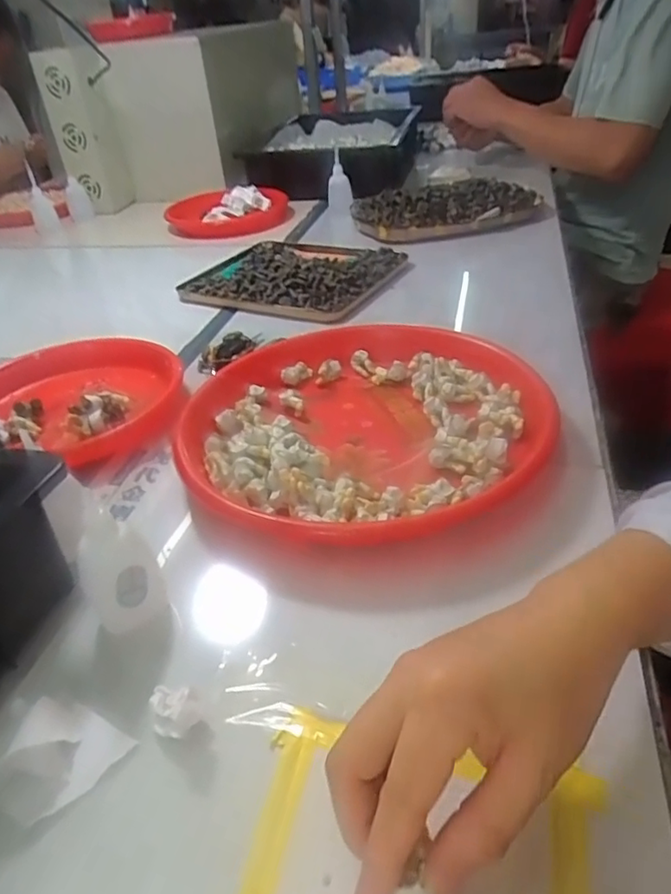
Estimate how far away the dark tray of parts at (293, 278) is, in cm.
81.4
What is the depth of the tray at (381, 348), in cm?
49.0
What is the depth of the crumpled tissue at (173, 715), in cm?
30.5
